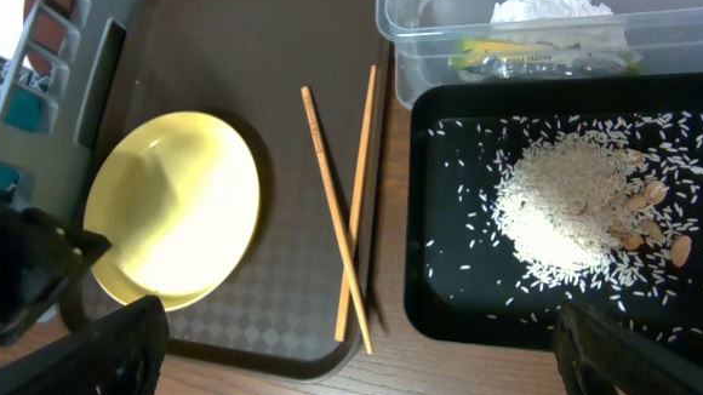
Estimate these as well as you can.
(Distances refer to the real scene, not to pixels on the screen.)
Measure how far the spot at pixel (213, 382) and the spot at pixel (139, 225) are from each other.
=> about 16.5cm
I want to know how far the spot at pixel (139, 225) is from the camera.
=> about 38.4cm
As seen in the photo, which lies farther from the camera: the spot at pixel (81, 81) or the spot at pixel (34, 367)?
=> the spot at pixel (81, 81)
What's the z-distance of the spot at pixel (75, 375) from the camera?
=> about 6.7cm
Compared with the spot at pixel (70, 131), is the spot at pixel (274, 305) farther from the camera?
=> no
